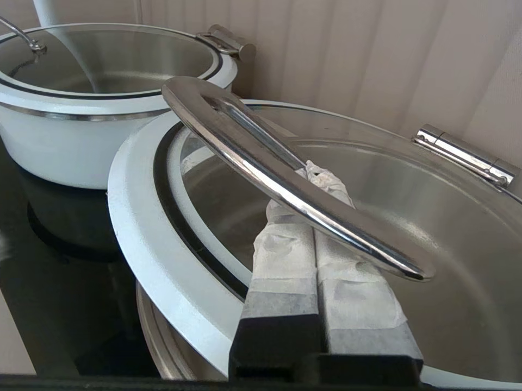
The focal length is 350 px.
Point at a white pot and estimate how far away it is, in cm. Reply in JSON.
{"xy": [64, 126], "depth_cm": 38.1}
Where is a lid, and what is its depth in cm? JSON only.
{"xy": [111, 60], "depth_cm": 58.0}
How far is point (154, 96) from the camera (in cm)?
39.2
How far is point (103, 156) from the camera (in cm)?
40.7
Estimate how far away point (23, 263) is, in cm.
35.0
